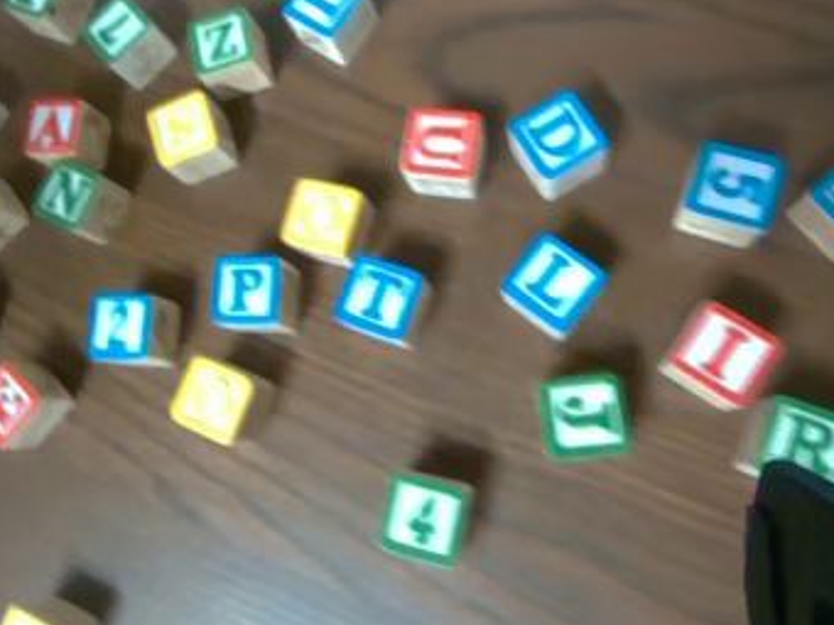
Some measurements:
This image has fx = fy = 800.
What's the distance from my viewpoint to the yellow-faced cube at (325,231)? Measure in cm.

about 34.7 centimeters

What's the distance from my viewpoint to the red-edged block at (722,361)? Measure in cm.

about 29.4 centimeters

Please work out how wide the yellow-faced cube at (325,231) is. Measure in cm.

about 3.7 centimeters

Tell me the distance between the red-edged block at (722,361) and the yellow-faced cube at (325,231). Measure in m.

about 0.165 meters

